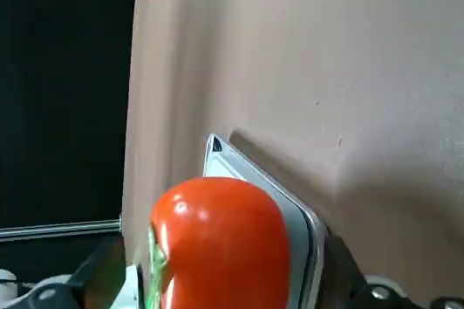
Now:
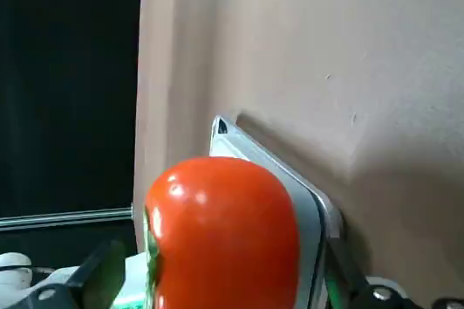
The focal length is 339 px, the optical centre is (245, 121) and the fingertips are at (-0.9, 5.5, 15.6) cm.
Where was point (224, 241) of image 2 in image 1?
[224, 254]
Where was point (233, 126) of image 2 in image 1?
[227, 144]
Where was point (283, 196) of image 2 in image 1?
[277, 214]
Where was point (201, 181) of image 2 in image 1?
[203, 200]
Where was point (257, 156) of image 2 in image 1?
[249, 173]
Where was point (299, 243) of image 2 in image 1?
[290, 254]
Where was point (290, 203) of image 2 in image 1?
[282, 220]
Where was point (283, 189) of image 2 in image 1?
[277, 208]
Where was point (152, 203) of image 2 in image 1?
[159, 220]
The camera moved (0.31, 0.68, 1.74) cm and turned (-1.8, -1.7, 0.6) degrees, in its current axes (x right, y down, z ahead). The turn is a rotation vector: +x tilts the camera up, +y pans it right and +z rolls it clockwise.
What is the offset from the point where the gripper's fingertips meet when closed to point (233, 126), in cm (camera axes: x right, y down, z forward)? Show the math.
Same point in image 1: (227, 144)
Lens distortion: small
Corrected for the turn = (227, 144) rotated by (1.8, 1.7, -0.6) degrees = (237, 133)
Disparity in y = 133 - 126 = 7 px, too small to triangulate
Depth ≈ 29.5 cm
Right of the camera = (x - centre x) * depth / focal length = (233 - 245) * 29.5 / 339 = -1.0 cm
Down from the camera = (y - centre y) * depth / focal length = (126 - 121) * 29.5 / 339 = 0.4 cm
Offset = (right, down, depth) - fingertips = (-1.0, 0.4, 29.5) - (-0.9, 5.5, 15.6) = (-0.1, -5.1, 13.9) cm
Is that point where the fingertips would close? no
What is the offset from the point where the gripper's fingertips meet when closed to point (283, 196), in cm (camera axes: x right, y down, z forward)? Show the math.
Same point in image 1: (277, 214)
Lens distortion: small
Corrected for the turn = (277, 214) rotated by (1.8, 1.7, -0.6) degrees = (288, 203)
Disparity in y = 203 - 196 = 7 px, too small to triangulate
Depth ≈ 14.5 cm
Right of the camera = (x - centre x) * depth / focal length = (283 - 245) * 14.5 / 339 = 1.6 cm
Down from the camera = (y - centre y) * depth / focal length = (196 - 121) * 14.5 / 339 = 3.2 cm
Offset = (right, down, depth) - fingertips = (1.6, 3.2, 14.5) - (-0.9, 5.5, 15.6) = (2.5, -2.3, -1.1) cm
Is that point where the fingertips would close? no
